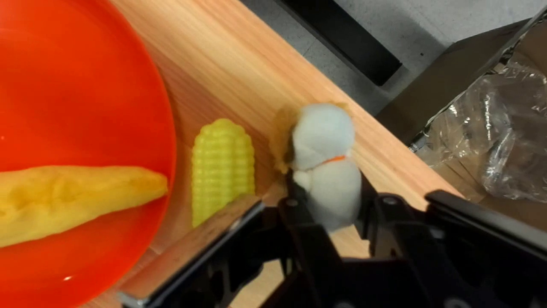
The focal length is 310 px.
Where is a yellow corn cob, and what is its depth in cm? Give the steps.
Pixel: (223, 151)
Edges: (192, 173), (253, 172)
Size in pixels = √((253 - 192)² + (173 - 172)²) = 61 px
Actual size ≈ 3.2 cm
Depth = focal length × actual size / size in pixels = 310 × 3.2 / 61 = 16.3 cm
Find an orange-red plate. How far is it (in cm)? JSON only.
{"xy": [86, 116], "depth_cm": 18.0}
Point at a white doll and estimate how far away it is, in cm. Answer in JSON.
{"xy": [312, 140], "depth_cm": 14.9}
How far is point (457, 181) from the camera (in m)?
0.867
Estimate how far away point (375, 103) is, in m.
0.789
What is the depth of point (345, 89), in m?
0.785
